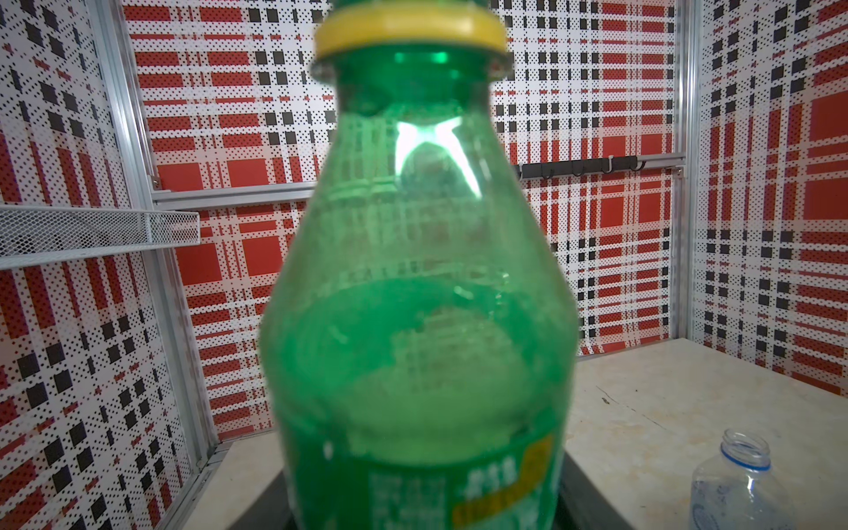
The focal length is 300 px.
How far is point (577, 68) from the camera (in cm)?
68.7
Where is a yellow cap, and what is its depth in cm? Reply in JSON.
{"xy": [366, 24], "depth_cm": 5.2}
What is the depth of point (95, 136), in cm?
45.4
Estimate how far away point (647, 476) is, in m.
0.428
